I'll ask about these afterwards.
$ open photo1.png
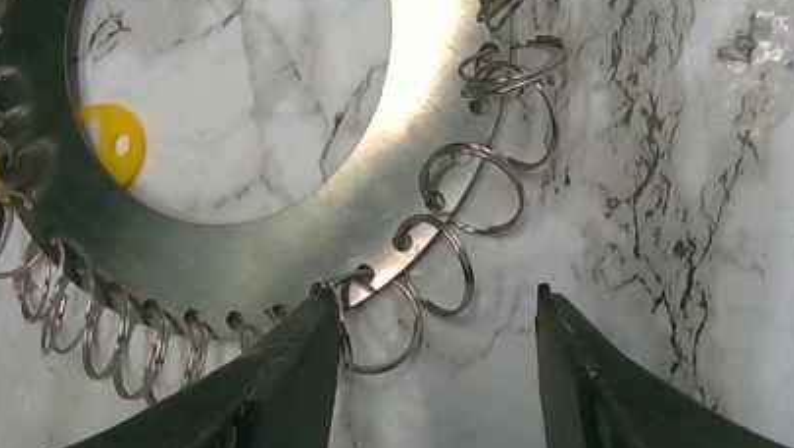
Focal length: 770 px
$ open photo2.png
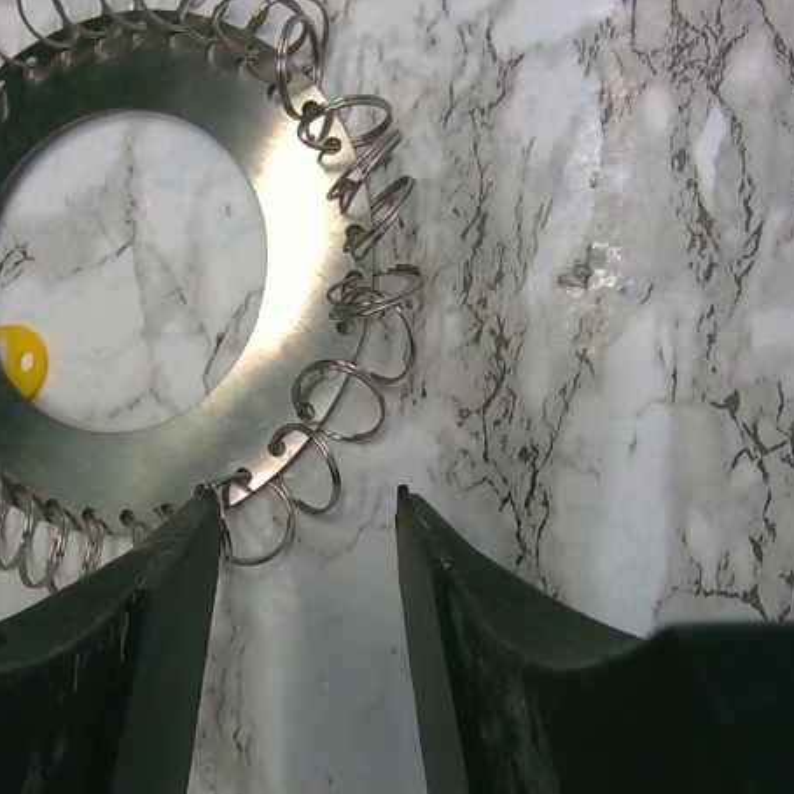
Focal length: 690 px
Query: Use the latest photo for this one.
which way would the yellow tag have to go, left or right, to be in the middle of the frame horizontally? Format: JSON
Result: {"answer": "right"}
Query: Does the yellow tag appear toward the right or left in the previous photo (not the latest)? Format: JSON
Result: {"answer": "left"}
